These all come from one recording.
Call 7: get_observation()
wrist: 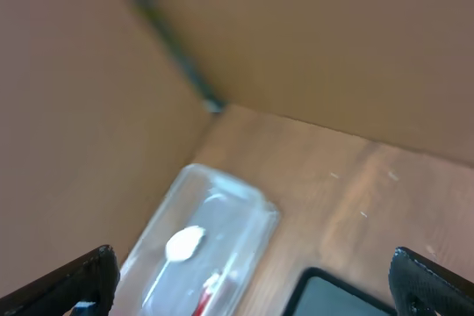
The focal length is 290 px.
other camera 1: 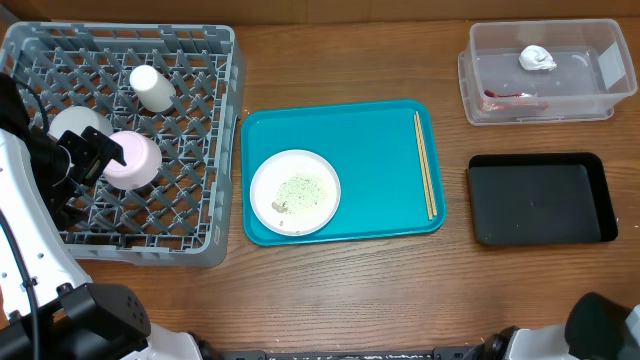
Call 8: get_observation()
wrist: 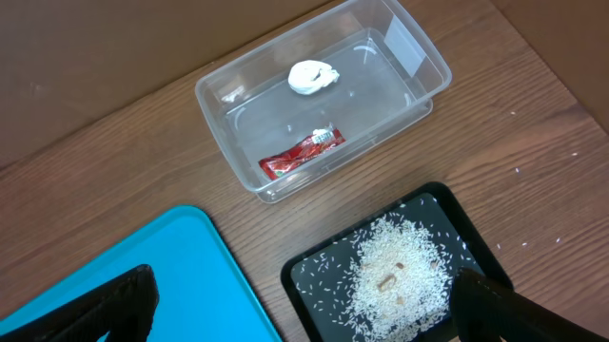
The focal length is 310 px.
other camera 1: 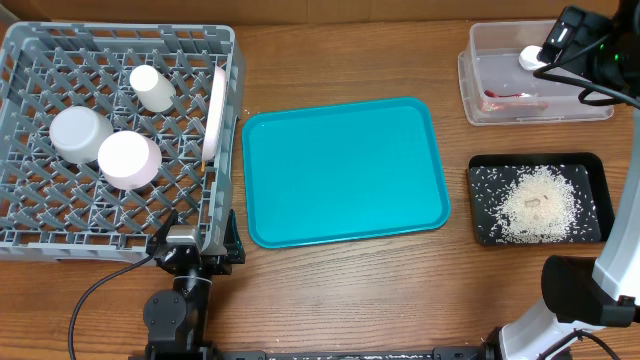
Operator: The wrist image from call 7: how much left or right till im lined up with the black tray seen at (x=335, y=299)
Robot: Roughly 135 mm right.
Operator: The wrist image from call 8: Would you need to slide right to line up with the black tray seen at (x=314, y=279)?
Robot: yes
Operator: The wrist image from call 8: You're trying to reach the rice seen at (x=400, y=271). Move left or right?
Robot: Going by the photo, right.
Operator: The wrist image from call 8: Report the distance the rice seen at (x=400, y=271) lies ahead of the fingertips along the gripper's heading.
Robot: Roughly 277 mm ahead of the tips.
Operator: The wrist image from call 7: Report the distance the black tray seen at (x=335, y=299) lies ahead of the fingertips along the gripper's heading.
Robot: That'd be 253 mm.
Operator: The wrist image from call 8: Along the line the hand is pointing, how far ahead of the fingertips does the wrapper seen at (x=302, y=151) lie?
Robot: It's 381 mm.
